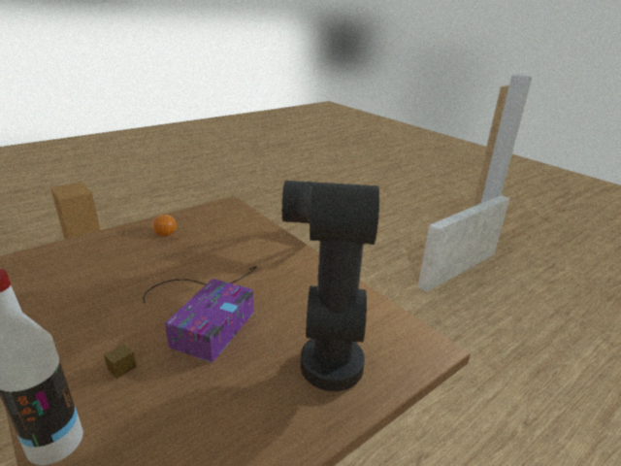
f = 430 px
- nearer of pixel (190, 355) and pixel (72, 289): Pixel (190, 355)
- nearer of the block at (120, 360) and pixel (607, 342): The block at (120, 360)
- nearer of pixel (369, 239) and pixel (368, 344): Pixel (369, 239)
- pixel (218, 340) distance from viewpoint: 0.809 m
- distance camera to the box at (210, 319): 0.817 m
- 3D dist pixel (190, 355) to the block at (120, 360): 0.122 m
